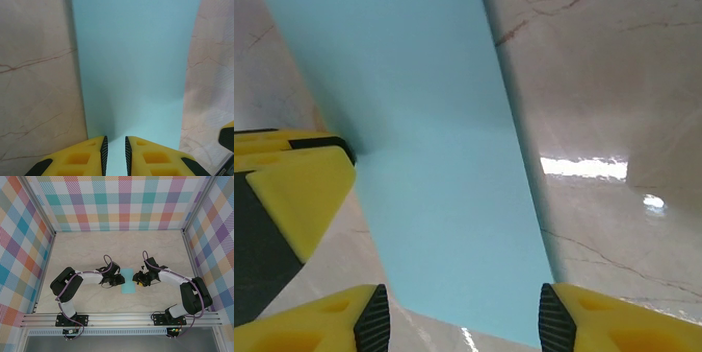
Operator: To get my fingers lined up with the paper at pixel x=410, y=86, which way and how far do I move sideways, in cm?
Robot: The sideways correction needed to align the end effector with the paper at pixel x=410, y=86 is 1.7cm to the left.
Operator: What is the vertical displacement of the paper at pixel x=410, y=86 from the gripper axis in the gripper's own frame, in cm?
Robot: Looking through the wrist camera, the vertical separation between the gripper's forward line and the paper at pixel x=410, y=86 is 3.2cm up.
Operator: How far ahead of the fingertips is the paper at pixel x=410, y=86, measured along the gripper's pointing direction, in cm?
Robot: Looking down the gripper's axis, the fingertips are behind the paper at pixel x=410, y=86 by 6.3cm.
